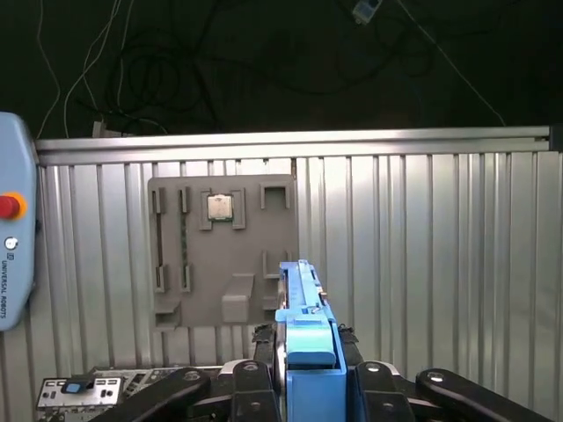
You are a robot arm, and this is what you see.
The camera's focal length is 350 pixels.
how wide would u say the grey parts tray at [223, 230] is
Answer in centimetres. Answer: 20.5cm
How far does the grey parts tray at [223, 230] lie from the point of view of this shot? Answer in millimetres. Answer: 495mm
